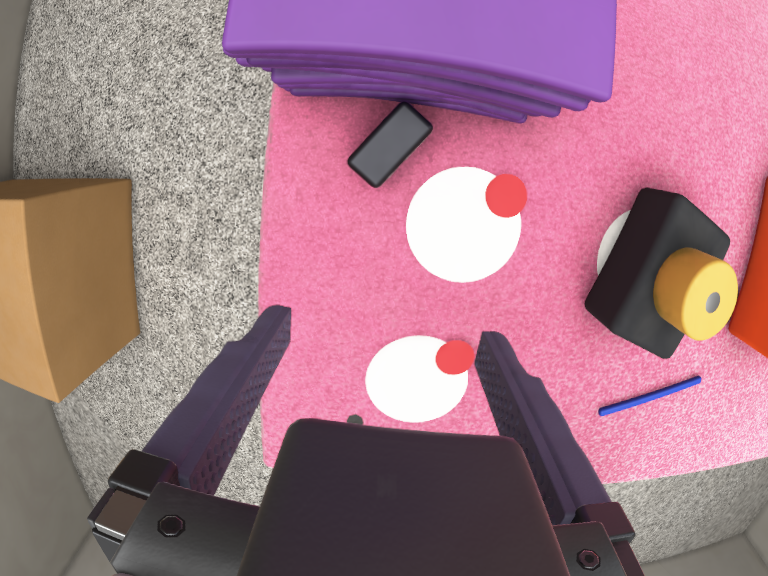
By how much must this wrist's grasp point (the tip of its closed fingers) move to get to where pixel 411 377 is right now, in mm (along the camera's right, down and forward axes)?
(23, 57, 171)

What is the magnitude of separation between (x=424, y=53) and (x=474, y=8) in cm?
3.1

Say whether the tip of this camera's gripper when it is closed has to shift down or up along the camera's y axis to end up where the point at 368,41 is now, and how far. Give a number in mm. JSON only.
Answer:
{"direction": "up", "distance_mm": 123}

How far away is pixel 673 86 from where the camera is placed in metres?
0.25

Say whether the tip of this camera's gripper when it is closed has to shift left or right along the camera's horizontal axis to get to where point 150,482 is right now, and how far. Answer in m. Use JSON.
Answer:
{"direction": "left", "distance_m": 0.046}

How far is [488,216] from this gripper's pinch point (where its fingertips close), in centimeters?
16.6

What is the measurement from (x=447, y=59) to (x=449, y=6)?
25mm

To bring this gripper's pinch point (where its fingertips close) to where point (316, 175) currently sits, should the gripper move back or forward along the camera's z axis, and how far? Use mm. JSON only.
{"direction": "forward", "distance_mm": 119}

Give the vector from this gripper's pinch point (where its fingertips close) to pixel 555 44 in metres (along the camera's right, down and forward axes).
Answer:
(0.075, -0.127, -0.028)

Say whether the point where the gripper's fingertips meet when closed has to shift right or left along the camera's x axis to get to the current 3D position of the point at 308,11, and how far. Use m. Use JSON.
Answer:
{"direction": "left", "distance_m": 0.033}

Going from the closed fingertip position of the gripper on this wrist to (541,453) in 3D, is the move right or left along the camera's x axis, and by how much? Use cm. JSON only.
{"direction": "right", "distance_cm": 4.0}

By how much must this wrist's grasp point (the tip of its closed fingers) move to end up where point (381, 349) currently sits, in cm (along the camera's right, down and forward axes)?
(-0.3, 3.1, 16.2)

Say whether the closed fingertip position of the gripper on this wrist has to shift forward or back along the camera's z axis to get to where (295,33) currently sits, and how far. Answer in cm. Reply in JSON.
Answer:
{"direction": "back", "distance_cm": 2.6}

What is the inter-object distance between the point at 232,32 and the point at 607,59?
0.554ft

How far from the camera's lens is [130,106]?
3.065 feet

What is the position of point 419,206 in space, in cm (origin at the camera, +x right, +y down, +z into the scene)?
(2.7, -6.1, 29.1)

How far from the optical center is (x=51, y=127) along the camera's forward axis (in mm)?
939

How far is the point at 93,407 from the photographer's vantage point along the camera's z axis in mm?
1294

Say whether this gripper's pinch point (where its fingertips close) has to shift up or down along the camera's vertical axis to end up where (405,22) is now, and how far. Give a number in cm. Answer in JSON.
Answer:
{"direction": "up", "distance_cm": 13.1}

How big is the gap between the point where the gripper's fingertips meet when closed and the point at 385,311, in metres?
0.15
